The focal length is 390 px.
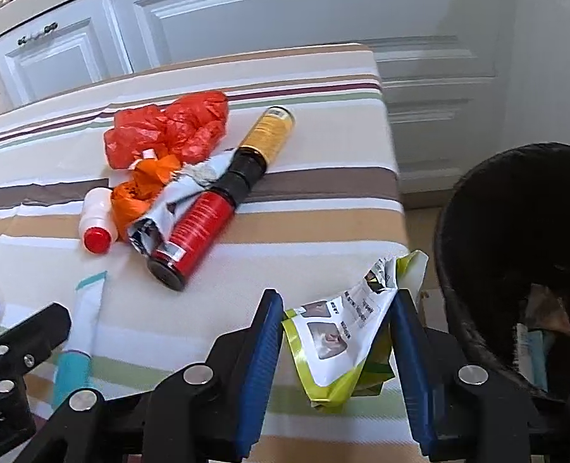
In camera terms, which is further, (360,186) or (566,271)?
(566,271)

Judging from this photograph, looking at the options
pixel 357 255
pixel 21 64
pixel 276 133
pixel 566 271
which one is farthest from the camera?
pixel 21 64

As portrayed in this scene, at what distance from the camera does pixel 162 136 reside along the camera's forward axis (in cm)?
24.3

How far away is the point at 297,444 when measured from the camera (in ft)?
0.42

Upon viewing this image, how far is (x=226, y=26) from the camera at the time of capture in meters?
0.68

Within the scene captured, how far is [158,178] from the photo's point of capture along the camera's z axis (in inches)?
8.15

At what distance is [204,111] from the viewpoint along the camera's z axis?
25.9 cm

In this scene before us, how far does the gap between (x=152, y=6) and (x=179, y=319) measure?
711mm

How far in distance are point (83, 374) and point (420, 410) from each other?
149mm

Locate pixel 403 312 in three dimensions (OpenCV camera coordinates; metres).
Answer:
(0.032, 0.022, 0.102)

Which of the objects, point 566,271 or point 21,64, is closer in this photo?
point 566,271

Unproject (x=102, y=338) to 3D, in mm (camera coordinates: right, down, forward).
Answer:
(-93, 54, 177)

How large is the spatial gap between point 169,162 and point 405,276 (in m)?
0.15

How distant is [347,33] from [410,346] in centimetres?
72.7

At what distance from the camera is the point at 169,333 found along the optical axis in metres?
0.17

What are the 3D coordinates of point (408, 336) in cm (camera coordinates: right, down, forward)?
(3.0, 2.7, 9.2)

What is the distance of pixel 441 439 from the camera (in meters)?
0.06

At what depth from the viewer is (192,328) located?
174mm

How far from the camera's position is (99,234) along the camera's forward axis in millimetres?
212

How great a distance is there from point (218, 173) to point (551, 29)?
0.62 m

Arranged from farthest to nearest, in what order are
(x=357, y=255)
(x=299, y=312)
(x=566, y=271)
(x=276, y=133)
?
(x=566, y=271), (x=276, y=133), (x=357, y=255), (x=299, y=312)

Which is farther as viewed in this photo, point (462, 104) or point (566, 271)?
point (462, 104)

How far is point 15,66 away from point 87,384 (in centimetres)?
92.8
